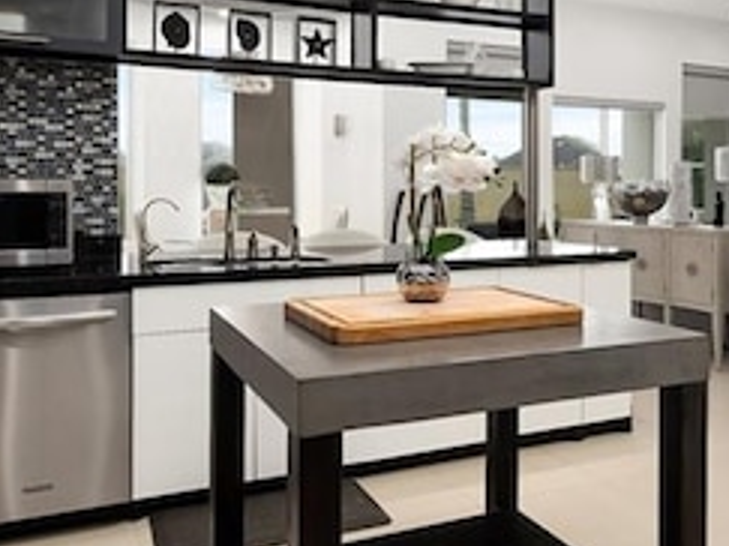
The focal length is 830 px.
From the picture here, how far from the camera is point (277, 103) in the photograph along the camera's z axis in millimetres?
3984

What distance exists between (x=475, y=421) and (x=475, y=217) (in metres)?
1.97

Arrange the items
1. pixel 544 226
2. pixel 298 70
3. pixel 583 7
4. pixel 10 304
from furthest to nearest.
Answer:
pixel 583 7, pixel 544 226, pixel 298 70, pixel 10 304

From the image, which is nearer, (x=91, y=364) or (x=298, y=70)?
(x=91, y=364)

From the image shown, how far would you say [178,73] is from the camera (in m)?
3.81

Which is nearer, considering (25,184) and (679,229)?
(25,184)

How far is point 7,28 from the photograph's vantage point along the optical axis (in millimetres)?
3280

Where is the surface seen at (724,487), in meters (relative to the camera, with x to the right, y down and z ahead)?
(1.40, 0.82, 3.10)

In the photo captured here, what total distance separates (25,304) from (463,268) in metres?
1.58

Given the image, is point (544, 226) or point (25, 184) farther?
point (544, 226)

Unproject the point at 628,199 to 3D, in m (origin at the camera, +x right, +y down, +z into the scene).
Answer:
(1.97, -0.55, 5.86)

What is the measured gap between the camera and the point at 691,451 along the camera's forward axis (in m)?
1.67

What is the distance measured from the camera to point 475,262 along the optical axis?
3477 millimetres

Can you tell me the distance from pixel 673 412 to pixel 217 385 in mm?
1130

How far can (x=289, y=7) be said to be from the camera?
3719mm

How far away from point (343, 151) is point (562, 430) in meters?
1.70

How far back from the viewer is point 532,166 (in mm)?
4044

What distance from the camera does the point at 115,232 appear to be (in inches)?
147

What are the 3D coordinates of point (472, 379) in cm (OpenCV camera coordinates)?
(21, 19, 153)

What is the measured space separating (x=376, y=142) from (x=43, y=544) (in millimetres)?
2217

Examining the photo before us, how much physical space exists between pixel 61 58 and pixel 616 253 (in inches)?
97.9

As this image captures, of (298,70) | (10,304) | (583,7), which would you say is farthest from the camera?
(583,7)

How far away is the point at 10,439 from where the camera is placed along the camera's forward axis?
2971mm
